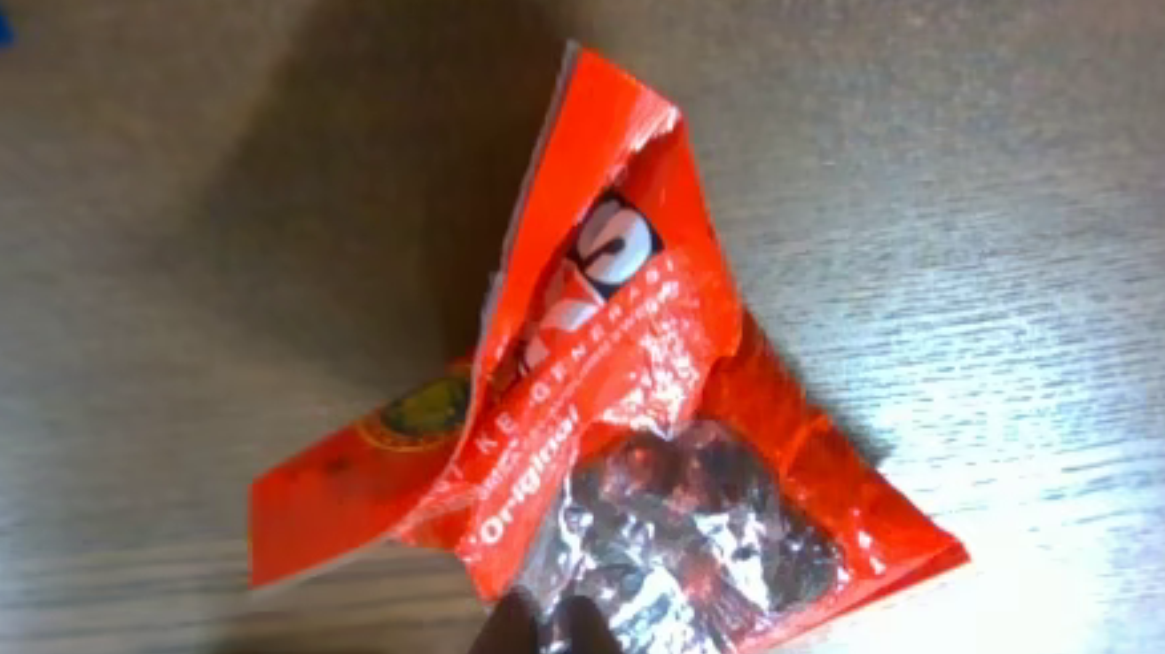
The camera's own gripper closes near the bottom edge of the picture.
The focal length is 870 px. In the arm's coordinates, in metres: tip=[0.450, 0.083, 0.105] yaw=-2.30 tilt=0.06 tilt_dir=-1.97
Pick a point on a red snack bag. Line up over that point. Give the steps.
Red snack bag: at (618, 461)
Spot straight below the gripper: (525, 385)
Gap right in the image ~ 0.019 m
Gap up in the image ~ -0.022 m
Image right, in the arm's axes = (cos(yaw), sin(yaw)) = (cos(-2.30), sin(-2.30)) = (-0.666, -0.746)
Image up, in the arm's axes = (-sin(yaw), cos(yaw)) = (0.746, -0.666)
Move = gap right * image right + gap up * image up = 0.019 * (-0.666, -0.746) + (-0.022) * (0.746, -0.666) = (-0.029, 0.000) m
New position = tip + move = (0.450, 0.083) + (-0.029, 0.000) = (0.421, 0.083) m
Length of the move = sqrt((-0.029)**2 + 0.000**2) = 0.029 m
Lined up before moving (within 0.02 m)? 0.029 >= 0.02, so no
